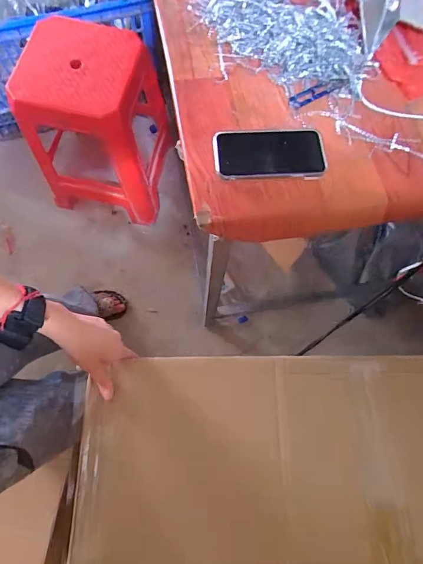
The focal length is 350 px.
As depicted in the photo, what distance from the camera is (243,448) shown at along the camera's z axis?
471mm

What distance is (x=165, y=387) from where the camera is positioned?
0.48m

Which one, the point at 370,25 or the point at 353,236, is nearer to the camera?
the point at 370,25

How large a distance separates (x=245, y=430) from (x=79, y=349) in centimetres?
24.4

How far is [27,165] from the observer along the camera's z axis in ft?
4.11

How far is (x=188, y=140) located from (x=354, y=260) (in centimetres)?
86.0

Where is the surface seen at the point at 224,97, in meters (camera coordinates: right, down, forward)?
(0.019, -0.274, 0.521)

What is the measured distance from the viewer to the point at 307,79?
0.52 m

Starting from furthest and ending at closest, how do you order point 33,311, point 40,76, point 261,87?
1. point 40,76
2. point 261,87
3. point 33,311

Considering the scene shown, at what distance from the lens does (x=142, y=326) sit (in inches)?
49.02

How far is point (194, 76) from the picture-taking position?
0.54 m

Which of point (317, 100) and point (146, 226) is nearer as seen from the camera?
point (317, 100)

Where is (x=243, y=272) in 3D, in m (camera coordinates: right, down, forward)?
(0.101, -0.029, 1.102)

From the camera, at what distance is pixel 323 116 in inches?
20.31

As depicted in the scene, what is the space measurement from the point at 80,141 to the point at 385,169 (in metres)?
1.34

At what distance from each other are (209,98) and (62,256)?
0.97 metres

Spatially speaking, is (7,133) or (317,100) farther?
(7,133)

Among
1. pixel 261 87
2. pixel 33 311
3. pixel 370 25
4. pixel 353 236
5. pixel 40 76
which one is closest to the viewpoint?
pixel 33 311

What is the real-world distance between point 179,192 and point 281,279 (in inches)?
19.34

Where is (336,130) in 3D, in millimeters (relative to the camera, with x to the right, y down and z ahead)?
(181, -220, 509)

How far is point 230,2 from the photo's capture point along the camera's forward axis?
1.834ft

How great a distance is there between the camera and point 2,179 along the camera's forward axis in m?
1.31

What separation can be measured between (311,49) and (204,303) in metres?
0.82
